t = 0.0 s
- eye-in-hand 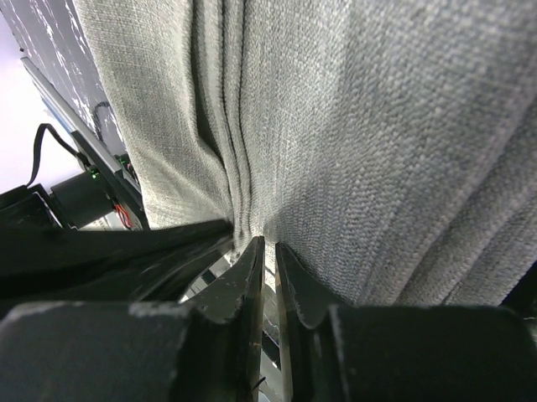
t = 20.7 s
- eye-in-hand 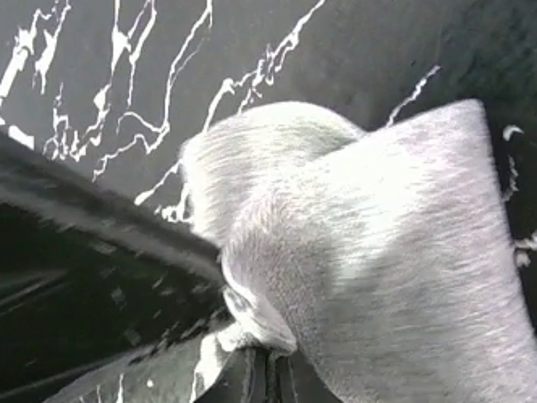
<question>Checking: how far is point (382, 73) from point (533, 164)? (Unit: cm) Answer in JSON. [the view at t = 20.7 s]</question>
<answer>{"estimate_cm": 4.2}</answer>
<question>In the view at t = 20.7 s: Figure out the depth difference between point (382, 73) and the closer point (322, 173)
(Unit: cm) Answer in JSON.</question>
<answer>{"estimate_cm": 2.2}</answer>
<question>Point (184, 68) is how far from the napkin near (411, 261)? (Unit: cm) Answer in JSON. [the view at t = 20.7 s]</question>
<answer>{"estimate_cm": 10.2}</answer>
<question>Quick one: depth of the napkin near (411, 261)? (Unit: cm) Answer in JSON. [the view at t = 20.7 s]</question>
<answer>{"estimate_cm": 12.8}</answer>
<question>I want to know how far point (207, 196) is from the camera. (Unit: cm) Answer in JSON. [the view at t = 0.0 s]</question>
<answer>{"estimate_cm": 16.9}</answer>
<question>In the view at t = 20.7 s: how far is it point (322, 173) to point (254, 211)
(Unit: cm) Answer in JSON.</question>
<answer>{"estimate_cm": 1.6}</answer>
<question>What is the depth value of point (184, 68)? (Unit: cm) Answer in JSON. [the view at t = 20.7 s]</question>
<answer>{"estimate_cm": 19.7}</answer>
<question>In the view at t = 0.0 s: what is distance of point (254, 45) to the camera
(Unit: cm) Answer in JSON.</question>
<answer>{"estimate_cm": 9.4}</answer>
